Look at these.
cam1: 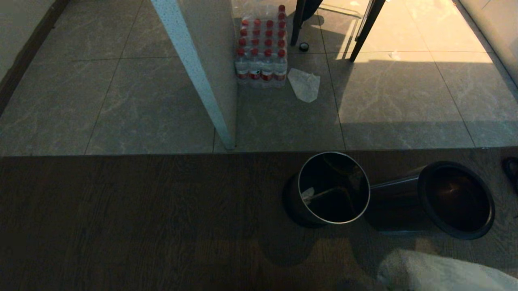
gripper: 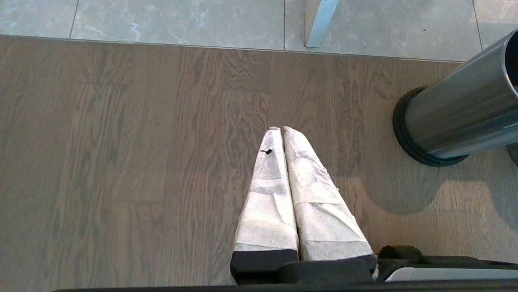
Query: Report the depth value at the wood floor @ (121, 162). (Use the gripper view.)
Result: 65.8 centimeters
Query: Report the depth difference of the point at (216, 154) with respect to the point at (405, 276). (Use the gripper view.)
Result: 28.4 centimeters
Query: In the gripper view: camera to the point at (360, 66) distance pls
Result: 75.9 centimeters
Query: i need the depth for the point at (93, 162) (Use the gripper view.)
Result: 65.5 centimeters
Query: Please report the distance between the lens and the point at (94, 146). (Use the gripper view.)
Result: 66.4 centimeters
